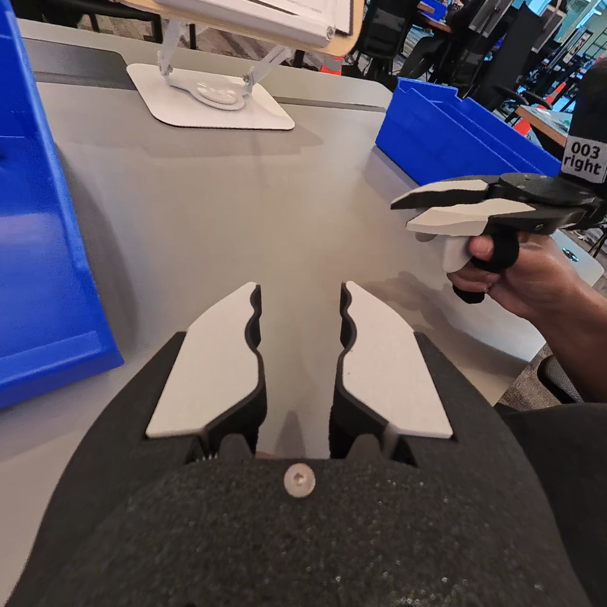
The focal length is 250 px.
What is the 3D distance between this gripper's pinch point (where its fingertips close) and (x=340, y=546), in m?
0.113

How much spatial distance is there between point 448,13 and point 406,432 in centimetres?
418.0

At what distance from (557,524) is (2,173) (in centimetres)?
50.1

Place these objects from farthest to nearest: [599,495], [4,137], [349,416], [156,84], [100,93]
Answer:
[156,84] → [100,93] → [4,137] → [599,495] → [349,416]

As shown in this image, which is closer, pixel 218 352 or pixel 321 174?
pixel 218 352

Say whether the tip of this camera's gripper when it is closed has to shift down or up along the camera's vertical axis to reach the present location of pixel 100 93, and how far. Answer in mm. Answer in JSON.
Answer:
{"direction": "up", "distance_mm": 264}

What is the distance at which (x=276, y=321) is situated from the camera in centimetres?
23.3

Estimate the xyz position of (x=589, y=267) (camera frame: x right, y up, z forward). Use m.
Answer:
(0.564, 0.070, 0.503)

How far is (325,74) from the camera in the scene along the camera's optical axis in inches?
25.81

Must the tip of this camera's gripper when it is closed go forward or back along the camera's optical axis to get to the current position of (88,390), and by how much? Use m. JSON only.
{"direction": "forward", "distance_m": 0.022}

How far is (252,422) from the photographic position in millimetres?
72

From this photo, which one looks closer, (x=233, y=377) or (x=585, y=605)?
(x=585, y=605)

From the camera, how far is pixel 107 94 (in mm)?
336

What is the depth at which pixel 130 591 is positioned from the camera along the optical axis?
0.037 meters

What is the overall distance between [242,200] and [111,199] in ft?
0.425

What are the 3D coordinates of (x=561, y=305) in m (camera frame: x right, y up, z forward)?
(0.245, -0.002, 0.243)

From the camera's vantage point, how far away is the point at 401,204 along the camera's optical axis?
23.4 cm

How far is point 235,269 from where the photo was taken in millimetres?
250

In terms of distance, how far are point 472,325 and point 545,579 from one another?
0.318m

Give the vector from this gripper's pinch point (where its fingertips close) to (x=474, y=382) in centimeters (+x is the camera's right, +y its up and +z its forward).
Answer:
(17.8, -9.2, 12.1)

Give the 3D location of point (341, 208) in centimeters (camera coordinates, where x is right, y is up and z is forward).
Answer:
(5.4, 13.4, 36.0)

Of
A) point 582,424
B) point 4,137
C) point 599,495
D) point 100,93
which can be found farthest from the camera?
point 100,93

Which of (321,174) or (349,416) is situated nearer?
(349,416)

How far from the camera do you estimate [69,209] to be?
114 millimetres

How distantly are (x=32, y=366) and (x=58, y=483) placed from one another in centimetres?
10.6

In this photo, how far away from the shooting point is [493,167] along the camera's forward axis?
0.368 metres

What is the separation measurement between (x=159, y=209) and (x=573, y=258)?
721 millimetres
